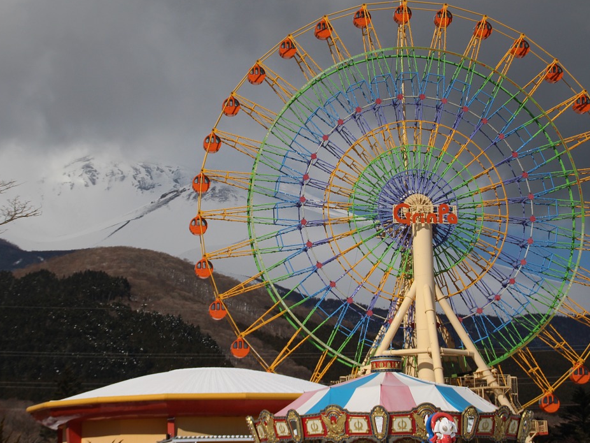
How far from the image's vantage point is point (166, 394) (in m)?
32.2

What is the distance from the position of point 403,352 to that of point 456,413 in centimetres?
1286

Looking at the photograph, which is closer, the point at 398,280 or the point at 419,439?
the point at 419,439

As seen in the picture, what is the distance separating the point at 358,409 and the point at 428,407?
6.18ft

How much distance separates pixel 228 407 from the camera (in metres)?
32.8

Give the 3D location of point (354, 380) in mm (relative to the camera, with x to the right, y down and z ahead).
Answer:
(1618, 4295, 25445)

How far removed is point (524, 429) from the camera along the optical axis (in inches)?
1016

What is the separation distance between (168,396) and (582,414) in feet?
141

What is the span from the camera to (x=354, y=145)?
132 feet

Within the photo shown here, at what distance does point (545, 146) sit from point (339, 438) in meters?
22.6

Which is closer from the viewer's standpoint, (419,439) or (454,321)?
(419,439)

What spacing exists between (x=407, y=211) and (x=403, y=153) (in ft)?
8.47

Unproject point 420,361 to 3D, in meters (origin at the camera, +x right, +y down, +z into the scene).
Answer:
(4.90, 5.46, 36.85)

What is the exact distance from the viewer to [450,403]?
23623 mm

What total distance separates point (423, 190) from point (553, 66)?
8.61 metres

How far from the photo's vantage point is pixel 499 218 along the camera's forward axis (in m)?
40.8

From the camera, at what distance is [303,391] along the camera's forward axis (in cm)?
3461

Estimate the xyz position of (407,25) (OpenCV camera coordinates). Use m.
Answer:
(5.09, -8.89, 42.50)

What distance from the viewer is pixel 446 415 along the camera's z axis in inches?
667

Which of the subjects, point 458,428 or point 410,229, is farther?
point 410,229

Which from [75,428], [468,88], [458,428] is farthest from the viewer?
[468,88]

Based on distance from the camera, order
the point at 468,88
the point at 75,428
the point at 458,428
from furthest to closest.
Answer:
the point at 468,88 > the point at 75,428 > the point at 458,428

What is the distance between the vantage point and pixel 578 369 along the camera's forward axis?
40495 millimetres
